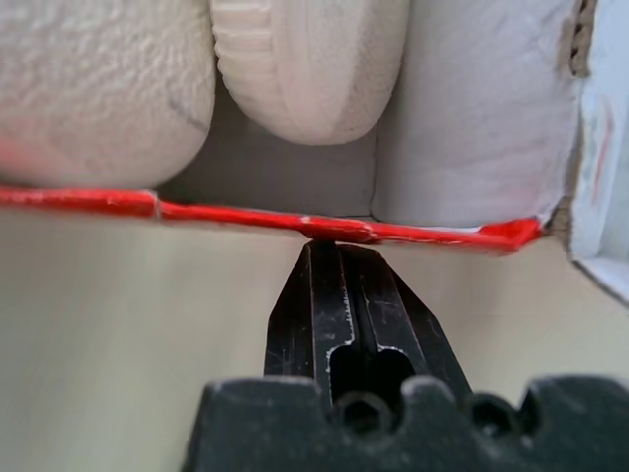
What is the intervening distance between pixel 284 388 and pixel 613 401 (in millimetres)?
41

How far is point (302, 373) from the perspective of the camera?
58mm

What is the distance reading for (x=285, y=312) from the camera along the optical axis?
0.069 m

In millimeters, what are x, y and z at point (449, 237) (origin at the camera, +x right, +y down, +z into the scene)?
(25, 0, 69)

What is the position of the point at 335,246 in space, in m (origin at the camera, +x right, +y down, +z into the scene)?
(0.005, 0.002, 0.081)

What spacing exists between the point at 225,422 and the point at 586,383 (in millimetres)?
46

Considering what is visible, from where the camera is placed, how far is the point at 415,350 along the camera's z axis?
2.38 inches

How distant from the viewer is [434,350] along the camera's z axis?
6.2 centimetres

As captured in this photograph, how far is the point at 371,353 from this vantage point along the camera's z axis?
0.062 meters

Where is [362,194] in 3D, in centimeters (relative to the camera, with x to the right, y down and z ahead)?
(1.9, -1.5, 14.5)

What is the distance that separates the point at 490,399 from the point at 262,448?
0.100ft

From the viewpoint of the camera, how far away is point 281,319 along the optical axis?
68 millimetres

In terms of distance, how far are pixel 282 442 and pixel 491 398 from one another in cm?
2.8

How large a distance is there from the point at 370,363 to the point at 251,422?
0.024 metres

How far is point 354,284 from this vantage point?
0.073 metres

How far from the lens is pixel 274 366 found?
0.061 m

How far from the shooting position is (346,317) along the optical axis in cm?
6.4
